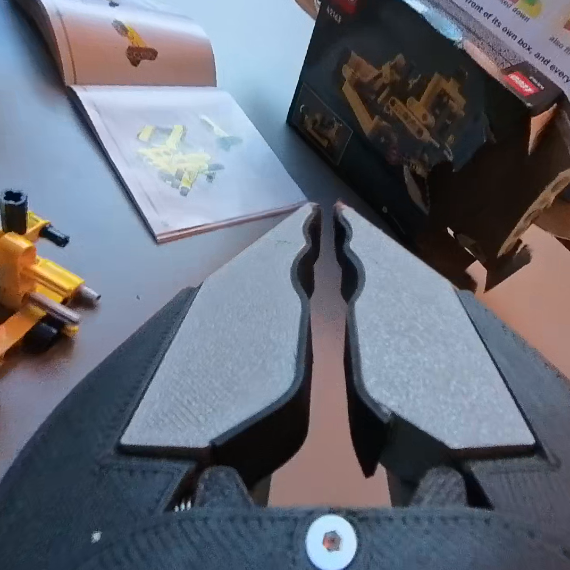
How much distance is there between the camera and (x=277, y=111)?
12.71 inches

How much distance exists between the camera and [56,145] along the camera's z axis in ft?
0.746

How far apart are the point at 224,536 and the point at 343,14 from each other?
0.871 ft

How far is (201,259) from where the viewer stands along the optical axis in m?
0.219

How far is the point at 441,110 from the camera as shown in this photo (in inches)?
8.53

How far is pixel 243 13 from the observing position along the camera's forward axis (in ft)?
1.328

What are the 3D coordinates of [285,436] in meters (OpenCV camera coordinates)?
(0.001, 0.025, 0.074)

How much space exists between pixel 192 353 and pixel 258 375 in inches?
0.54

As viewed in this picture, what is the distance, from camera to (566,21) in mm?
245

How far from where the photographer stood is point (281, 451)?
0.247ft

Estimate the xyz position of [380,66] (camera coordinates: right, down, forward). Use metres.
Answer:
(0.057, -0.128, 0.234)

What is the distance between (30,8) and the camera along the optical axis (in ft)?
0.868

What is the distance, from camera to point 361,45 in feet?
0.780

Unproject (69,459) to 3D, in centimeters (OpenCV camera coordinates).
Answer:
(-3.0, 2.5, 6.8)
